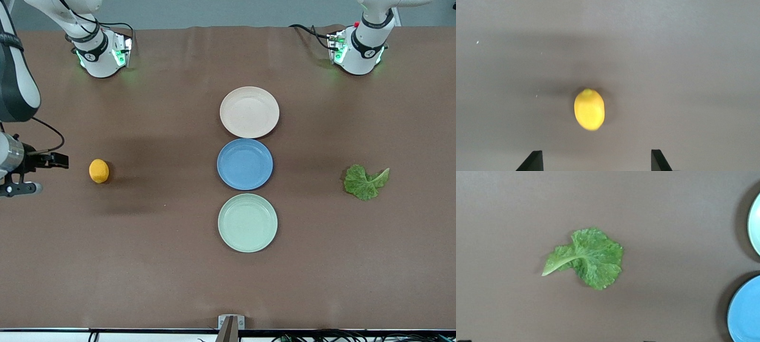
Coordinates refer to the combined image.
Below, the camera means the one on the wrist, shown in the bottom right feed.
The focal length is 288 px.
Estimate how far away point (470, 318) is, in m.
0.618
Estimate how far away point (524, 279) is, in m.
0.612
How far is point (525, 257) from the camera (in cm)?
60.4
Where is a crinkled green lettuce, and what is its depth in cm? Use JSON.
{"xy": [588, 259], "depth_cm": 59.8}
